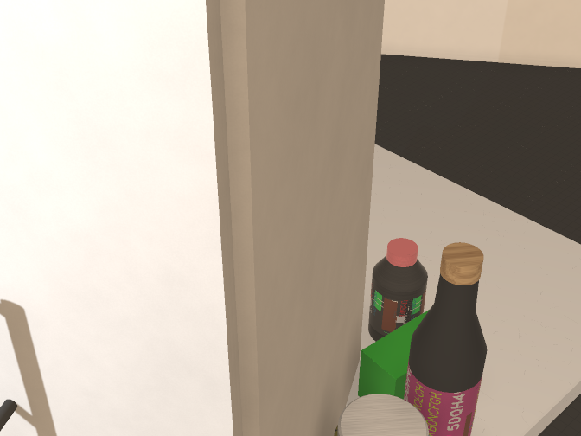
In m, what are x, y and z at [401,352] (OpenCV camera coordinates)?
(0.103, 0.125, 0.767)

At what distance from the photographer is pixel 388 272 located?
2.678 ft

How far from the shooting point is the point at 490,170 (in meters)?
2.507

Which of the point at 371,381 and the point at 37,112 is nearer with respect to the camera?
the point at 37,112

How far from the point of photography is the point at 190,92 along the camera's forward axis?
0.313 meters

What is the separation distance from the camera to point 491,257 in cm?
97.9

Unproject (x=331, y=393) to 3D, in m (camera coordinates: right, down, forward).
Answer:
(0.034, 0.146, 0.687)

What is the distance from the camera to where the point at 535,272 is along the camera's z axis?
0.958 m

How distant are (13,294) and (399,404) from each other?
360 millimetres

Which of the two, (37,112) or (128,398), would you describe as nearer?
(37,112)

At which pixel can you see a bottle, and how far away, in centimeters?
(397, 288), 81.3 centimeters

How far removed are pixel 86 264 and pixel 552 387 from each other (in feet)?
1.886

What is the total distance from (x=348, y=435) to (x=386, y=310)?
21.0cm

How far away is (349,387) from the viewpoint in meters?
0.803

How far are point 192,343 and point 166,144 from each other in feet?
0.365

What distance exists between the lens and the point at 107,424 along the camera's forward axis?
0.456 meters

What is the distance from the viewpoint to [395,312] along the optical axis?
0.829 m

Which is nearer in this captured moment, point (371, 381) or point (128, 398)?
point (128, 398)
